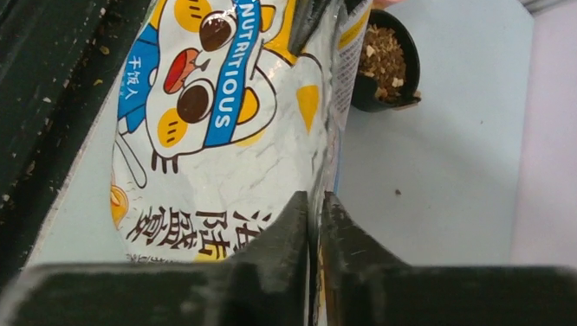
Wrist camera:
What's the depth to the spot at (8, 170)? In cm, please.
approx. 30.8 cm

What's the depth to the spot at (411, 58)? In cm, please.
approx. 49.9 cm

What's the depth to the spot at (372, 64)? In cm, please.
approx. 45.9 cm

What's the depth to the spot at (246, 207)? In cm, please.
approx. 17.9 cm

What's the depth to the spot at (188, 250)? In cm, please.
approx. 20.1 cm

What's the depth to the spot at (490, 230)? In cm, please.
approx. 64.2 cm

Compute the norm of the vector from the spot at (372, 64) to the spot at (490, 230). In cm, please.
approx. 40.0 cm

